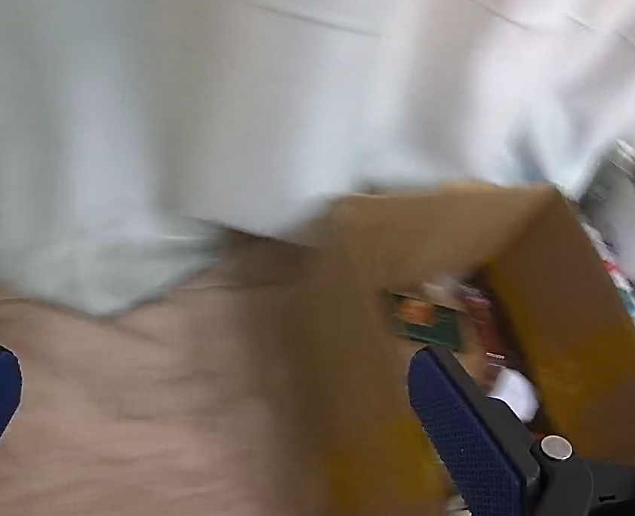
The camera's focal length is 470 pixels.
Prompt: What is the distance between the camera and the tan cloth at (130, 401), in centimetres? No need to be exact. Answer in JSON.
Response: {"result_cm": 34}

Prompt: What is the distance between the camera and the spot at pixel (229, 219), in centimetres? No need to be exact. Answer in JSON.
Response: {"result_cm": 35}

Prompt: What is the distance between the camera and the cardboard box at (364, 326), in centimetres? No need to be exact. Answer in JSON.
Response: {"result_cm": 27}

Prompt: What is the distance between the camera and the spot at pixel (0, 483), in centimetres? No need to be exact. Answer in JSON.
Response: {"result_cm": 26}

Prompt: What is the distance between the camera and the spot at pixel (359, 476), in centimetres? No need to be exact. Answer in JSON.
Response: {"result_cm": 29}

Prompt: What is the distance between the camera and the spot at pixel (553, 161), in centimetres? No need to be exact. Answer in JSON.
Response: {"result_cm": 53}

